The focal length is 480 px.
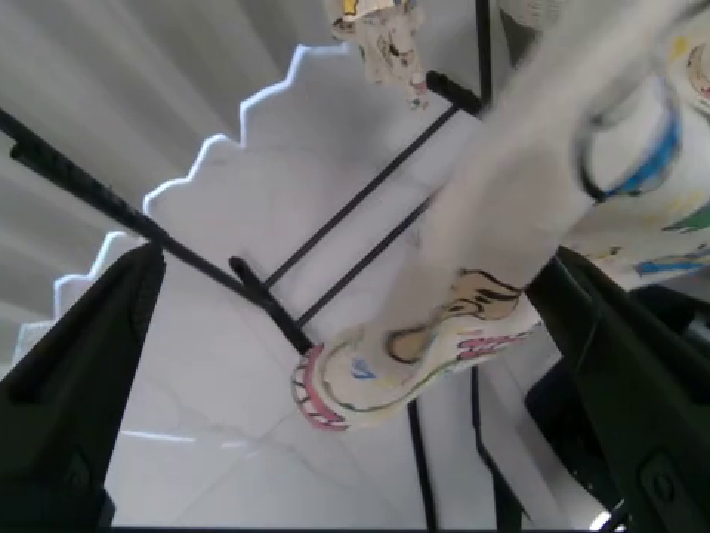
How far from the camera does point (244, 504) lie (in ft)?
3.480

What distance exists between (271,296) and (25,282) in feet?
2.505

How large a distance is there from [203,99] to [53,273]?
699 mm

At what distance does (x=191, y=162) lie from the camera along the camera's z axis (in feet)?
4.868

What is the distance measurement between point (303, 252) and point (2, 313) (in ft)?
3.034

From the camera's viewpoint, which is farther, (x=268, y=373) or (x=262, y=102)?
(x=262, y=102)

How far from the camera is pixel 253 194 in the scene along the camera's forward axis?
1.379 m

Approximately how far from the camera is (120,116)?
1.220m

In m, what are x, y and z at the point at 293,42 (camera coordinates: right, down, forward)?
(-0.189, -0.697, 1.474)

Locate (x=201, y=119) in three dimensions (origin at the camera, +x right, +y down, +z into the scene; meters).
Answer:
(-0.457, -0.442, 1.402)

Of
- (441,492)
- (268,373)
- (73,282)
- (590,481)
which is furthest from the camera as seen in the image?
(73,282)

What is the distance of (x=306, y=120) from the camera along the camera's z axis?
1423mm

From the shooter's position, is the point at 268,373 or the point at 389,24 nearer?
the point at 389,24

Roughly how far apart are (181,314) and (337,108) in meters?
0.745

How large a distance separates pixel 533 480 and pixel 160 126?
1243 mm

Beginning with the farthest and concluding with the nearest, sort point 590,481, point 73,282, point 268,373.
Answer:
1. point 73,282
2. point 268,373
3. point 590,481

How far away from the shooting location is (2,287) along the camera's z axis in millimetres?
1262

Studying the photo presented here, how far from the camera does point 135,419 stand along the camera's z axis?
1.207 m

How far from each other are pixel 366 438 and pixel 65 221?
103.2 centimetres

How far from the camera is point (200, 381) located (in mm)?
1205

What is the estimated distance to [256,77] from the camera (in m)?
1.453

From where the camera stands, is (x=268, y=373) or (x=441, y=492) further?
(x=268, y=373)

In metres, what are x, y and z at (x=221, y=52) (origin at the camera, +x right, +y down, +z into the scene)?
(-0.375, -0.603, 1.317)
